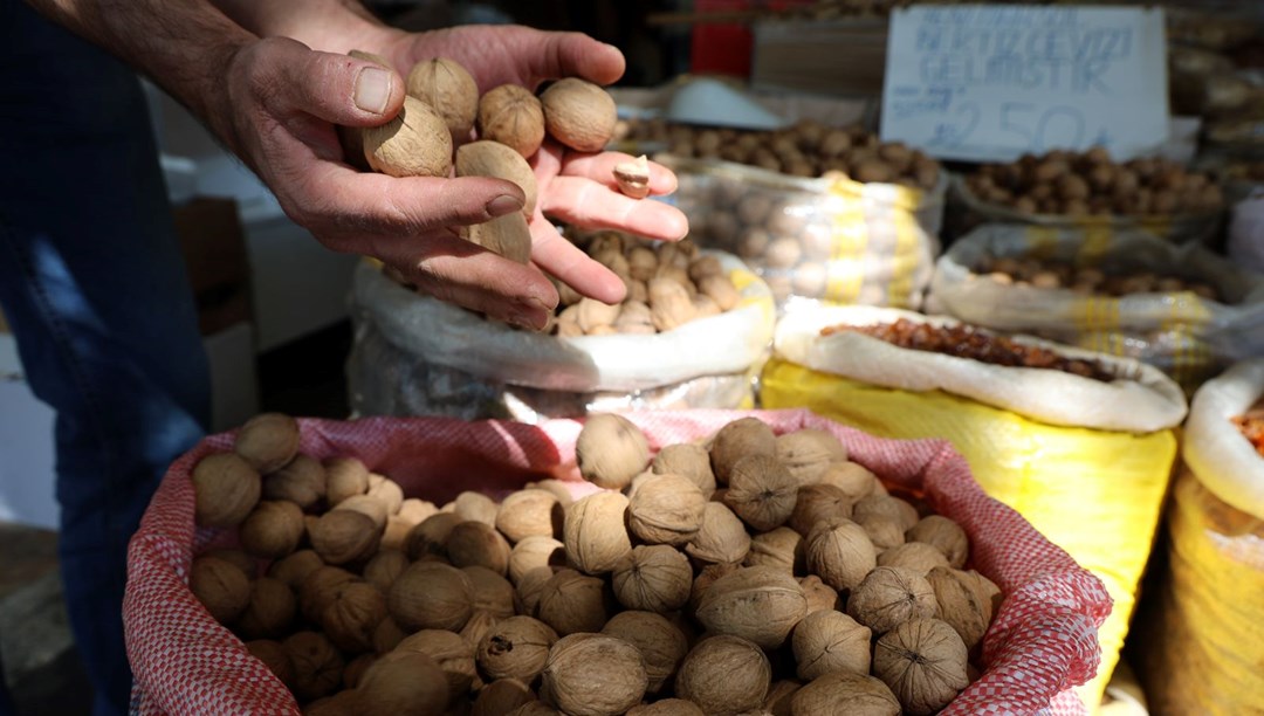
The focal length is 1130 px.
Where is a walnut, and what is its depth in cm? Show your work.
Pixel: (754, 605)
Endpoints: (698, 606), (806, 604)
Span in the image = sqrt((806 - 698)**2 + (606 - 604)**2) = 108 px
Actual span ~ 4.3 cm
Distance = focal length * actual span / span in the image = 1130 * 4.3 / 108 = 45.0 cm
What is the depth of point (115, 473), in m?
0.639
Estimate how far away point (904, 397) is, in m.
0.652
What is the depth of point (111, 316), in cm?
62.9
